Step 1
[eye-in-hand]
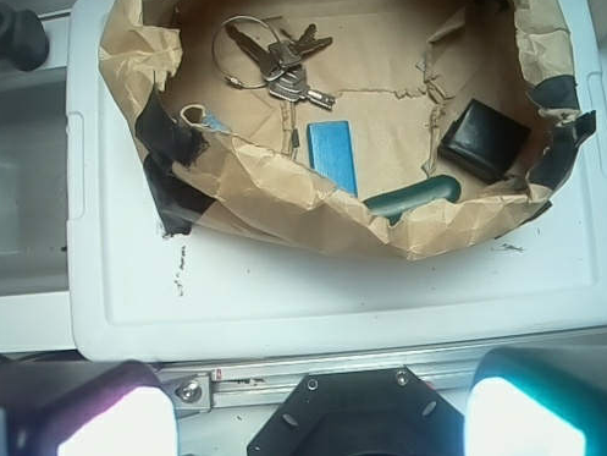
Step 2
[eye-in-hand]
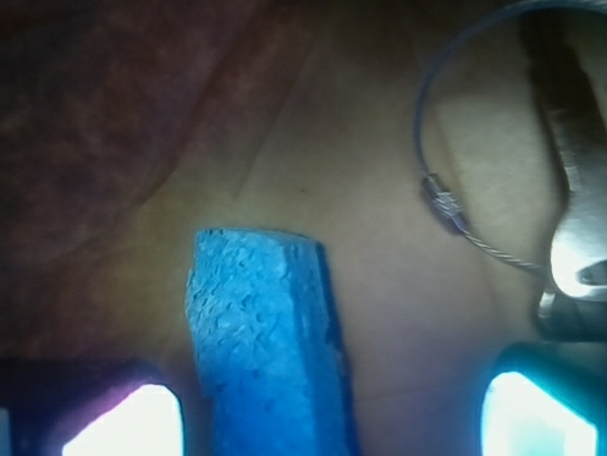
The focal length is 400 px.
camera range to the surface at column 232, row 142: 0.102 m.
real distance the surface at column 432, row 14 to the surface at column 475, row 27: 0.010 m.
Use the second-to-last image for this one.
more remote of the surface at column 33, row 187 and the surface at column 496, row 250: The surface at column 33, row 187.
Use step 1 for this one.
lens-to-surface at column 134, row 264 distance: 0.292 m.
